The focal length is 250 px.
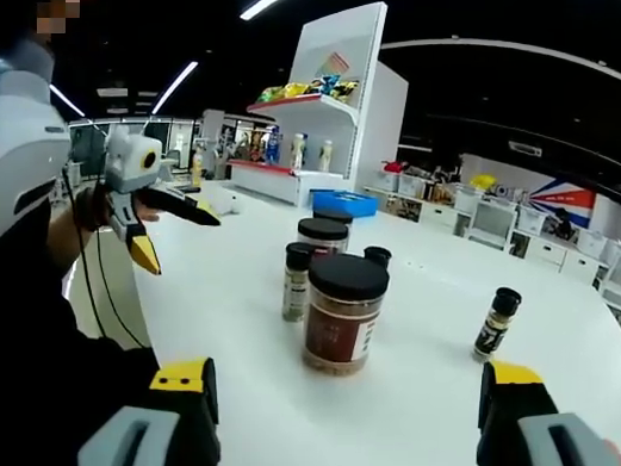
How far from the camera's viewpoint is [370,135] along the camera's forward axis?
9.944 feet

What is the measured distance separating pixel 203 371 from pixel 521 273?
0.94 metres

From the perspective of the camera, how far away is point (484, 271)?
0.62 meters

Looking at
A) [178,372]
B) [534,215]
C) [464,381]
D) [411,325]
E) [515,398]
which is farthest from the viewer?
[534,215]

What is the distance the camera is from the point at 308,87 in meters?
1.12

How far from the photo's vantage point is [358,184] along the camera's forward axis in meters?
3.10

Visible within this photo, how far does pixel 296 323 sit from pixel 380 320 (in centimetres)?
13.6

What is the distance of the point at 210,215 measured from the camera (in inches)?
14.30

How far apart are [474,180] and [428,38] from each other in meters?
1.83

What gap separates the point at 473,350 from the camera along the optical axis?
0.28 meters

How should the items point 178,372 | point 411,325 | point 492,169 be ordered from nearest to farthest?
1. point 178,372
2. point 411,325
3. point 492,169

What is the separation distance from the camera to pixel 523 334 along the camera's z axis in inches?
12.43

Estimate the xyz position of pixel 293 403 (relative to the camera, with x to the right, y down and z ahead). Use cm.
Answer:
(-2.4, 17.1, 21.3)

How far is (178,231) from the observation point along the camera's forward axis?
2.149 feet

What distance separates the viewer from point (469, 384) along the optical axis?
8.95 inches

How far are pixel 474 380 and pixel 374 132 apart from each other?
3.28m

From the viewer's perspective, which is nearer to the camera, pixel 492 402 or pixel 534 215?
pixel 492 402

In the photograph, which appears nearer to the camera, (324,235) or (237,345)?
(237,345)

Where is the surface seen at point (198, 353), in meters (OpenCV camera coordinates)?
(-0.142, 0.142, 0.260)

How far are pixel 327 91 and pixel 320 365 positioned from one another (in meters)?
1.21

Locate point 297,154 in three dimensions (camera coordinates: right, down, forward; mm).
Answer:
(-72, -386, 1198)

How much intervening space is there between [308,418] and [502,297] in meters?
0.28

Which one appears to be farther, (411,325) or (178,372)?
(411,325)
